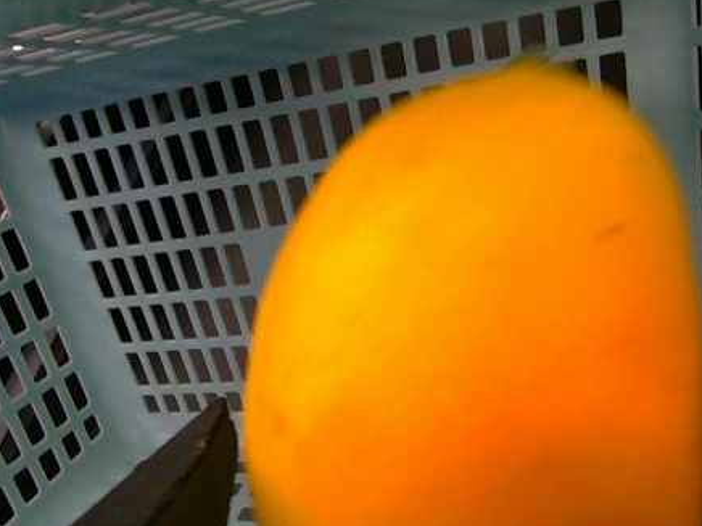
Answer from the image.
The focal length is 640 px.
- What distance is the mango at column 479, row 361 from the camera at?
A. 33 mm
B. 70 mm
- B
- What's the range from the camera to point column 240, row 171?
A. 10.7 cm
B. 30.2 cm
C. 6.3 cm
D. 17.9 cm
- B
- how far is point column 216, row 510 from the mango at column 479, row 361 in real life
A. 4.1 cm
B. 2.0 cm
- A
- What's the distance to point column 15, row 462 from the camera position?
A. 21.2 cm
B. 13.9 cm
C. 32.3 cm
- C
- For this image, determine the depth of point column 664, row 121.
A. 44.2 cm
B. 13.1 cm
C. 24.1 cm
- C
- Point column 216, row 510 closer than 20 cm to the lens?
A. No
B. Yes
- B
